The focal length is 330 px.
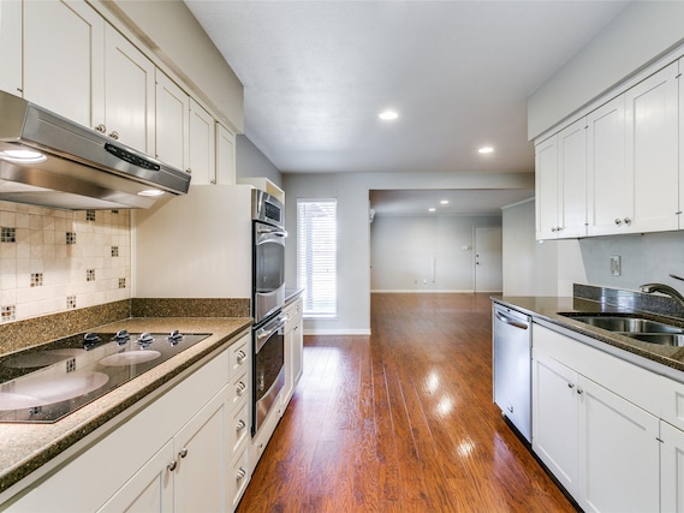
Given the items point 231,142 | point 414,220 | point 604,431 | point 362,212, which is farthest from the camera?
point 414,220

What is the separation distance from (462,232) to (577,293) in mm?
7517

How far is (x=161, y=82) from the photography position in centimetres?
165

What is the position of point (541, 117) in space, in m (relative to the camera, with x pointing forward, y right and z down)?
(2.44, 1.53, -1.06)

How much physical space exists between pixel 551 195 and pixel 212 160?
241cm

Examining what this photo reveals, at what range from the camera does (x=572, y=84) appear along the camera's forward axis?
6.83ft

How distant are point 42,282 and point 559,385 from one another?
246 centimetres

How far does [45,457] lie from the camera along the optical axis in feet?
2.11

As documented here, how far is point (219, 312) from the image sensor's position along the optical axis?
184 centimetres

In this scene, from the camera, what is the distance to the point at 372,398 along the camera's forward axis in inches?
113

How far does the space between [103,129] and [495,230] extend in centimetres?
993

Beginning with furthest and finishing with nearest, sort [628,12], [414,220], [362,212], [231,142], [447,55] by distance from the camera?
[414,220] → [362,212] → [231,142] → [447,55] → [628,12]

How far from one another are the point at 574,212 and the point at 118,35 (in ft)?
8.66

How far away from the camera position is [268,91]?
8.59 feet

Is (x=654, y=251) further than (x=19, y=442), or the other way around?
(x=654, y=251)

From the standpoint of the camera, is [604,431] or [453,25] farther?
[453,25]

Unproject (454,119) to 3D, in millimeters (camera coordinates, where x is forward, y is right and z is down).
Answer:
(3092, 1086, -1310)

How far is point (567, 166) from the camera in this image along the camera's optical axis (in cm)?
218

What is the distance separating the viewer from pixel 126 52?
141 centimetres

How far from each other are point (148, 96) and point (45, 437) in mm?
1447

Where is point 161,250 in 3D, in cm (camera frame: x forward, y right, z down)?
(188, -101, -3)

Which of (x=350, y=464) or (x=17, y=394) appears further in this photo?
(x=350, y=464)

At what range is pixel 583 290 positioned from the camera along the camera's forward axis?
96.5 inches
